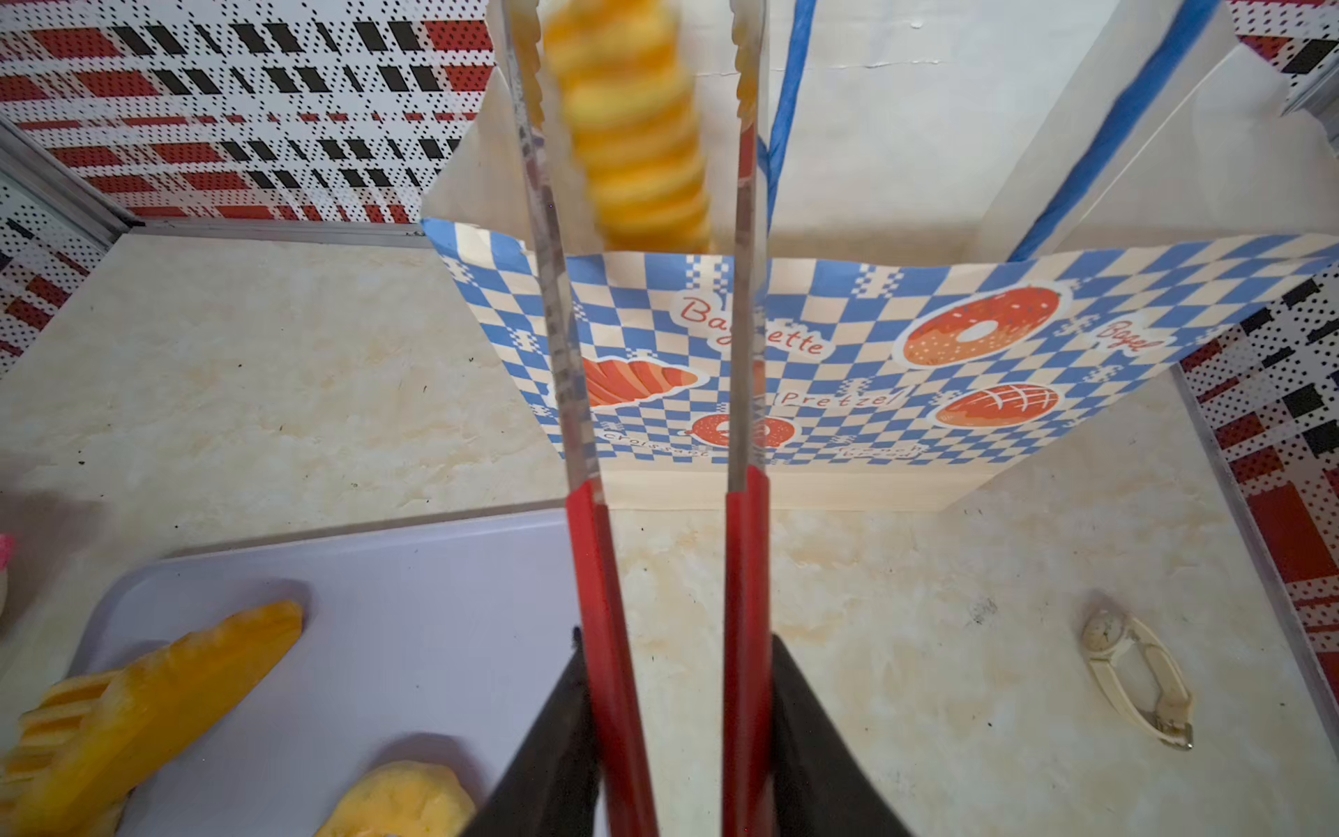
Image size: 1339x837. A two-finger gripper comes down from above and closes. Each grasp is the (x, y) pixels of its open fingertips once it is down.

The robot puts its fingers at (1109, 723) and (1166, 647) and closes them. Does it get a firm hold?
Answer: Yes

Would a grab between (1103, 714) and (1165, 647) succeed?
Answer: Yes

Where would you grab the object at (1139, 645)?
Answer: [[1094, 716], [1163, 635]]

